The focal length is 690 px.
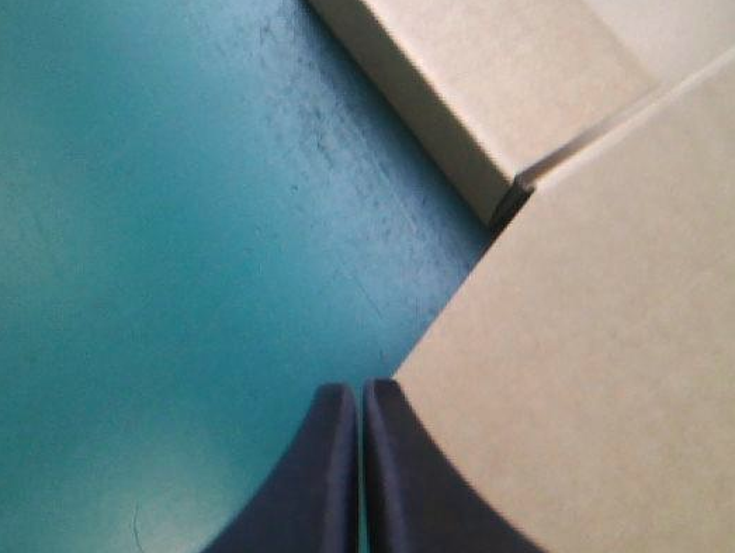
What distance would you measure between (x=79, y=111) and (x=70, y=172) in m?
0.04

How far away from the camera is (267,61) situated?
38.7cm

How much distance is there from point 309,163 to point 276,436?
14.5 centimetres

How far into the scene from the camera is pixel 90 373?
369 millimetres

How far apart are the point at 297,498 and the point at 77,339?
325 millimetres

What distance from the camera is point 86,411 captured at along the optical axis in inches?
14.39

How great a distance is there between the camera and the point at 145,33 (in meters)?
0.40

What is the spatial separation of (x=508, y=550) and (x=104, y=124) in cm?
37.4

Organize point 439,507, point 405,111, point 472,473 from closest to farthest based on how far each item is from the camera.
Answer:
1. point 439,507
2. point 472,473
3. point 405,111

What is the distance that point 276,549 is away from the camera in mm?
72

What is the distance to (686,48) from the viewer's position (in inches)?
14.24

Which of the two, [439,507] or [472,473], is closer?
[439,507]

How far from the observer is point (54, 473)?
36.2 cm

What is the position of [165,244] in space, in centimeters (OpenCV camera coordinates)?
(-11.0, -1.8, 37.5)

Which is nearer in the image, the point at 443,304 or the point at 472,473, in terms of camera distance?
the point at 472,473

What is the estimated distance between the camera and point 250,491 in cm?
35.3

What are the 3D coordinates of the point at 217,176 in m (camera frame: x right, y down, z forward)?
(-0.083, -0.055, 0.379)

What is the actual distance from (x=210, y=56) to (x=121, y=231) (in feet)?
0.36

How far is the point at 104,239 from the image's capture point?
14.90 inches

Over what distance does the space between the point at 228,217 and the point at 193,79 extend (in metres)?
0.08

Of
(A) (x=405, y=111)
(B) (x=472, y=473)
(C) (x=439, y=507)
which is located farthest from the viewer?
(A) (x=405, y=111)

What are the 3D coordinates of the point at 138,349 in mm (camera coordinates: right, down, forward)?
(-122, 39, 368)
